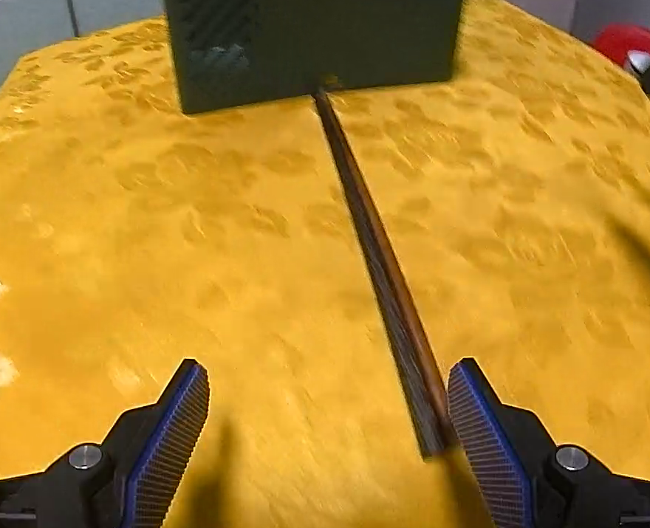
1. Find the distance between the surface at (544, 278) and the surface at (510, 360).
2.0 inches.
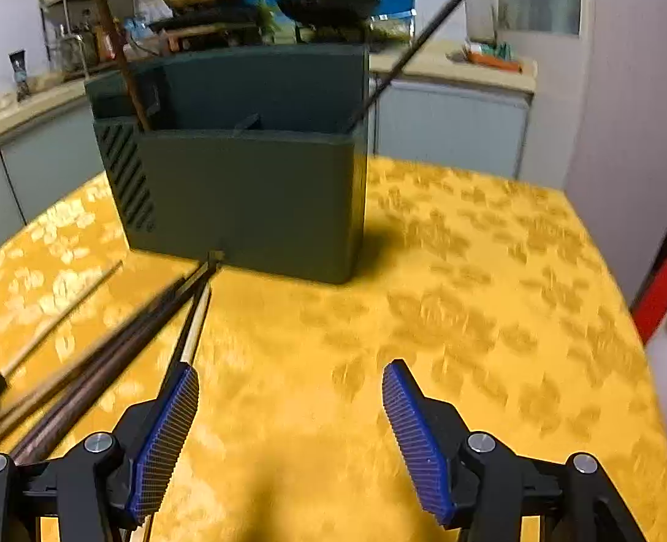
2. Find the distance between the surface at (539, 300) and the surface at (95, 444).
11.9 inches.
